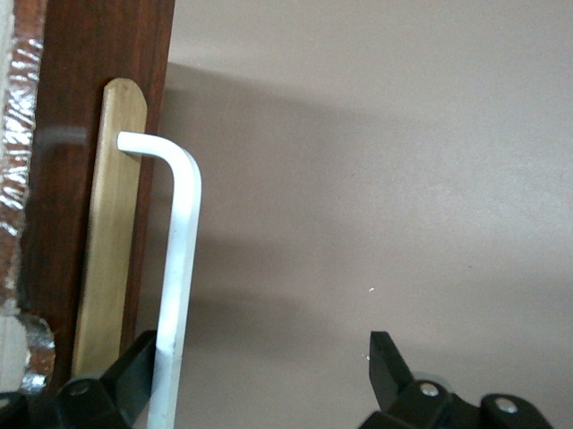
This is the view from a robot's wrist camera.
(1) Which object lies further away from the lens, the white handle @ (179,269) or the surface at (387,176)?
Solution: surface at (387,176)
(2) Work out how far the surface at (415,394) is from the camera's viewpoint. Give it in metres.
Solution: 0.102
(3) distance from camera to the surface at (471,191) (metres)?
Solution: 0.264
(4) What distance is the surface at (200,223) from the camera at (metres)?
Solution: 0.285
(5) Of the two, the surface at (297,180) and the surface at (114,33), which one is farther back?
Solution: surface at (297,180)
